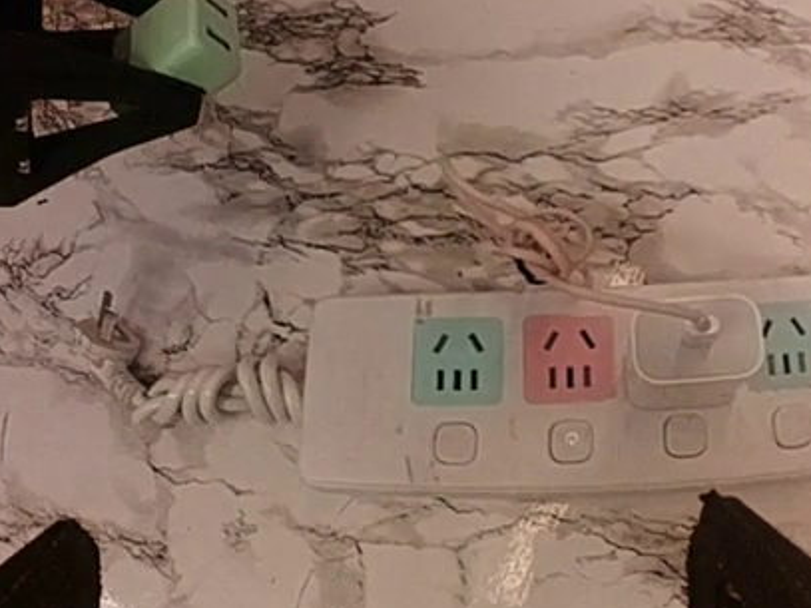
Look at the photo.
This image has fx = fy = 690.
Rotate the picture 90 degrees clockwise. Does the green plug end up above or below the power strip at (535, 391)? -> above
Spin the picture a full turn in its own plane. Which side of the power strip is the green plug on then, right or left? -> left
